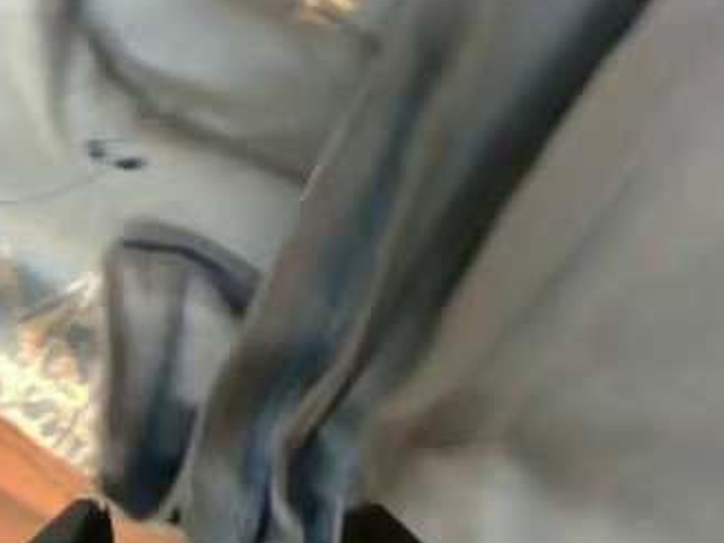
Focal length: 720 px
> Give the depth of the point at [210, 424] relative to the camera. Reply in plain English.
Looking through the camera, the point at [210, 424] is about 12.6 cm away.
> The point at [325, 303] to the shirt at [627, 325], how far? Reply in plain English.
The distance from the point at [325, 303] to the shirt at [627, 325] is 5.7 cm.
> need distance the point at [29, 129] to the point at [210, 424]
Reply in plain English.
A straight line from the point at [29, 129] to the point at [210, 424] would be 6.6 cm long.
> What's the depth of the shirt at [627, 325] in this frame? Reply in plain English.
From the lens, the shirt at [627, 325] is about 14.3 cm away.
> What's the distance to the point at [29, 129] from the camera position? Reply in plain English.
The depth of the point at [29, 129] is 12.8 cm.
> Quick one: depth of the point at [71, 232]? Reply in plain English.
The camera's distance to the point at [71, 232] comes out to 13.4 cm.
> How far is the point at [71, 232] from the point at [433, 345]? Reply in plain English.
A straight line from the point at [71, 232] to the point at [433, 345] would be 7.3 cm long.
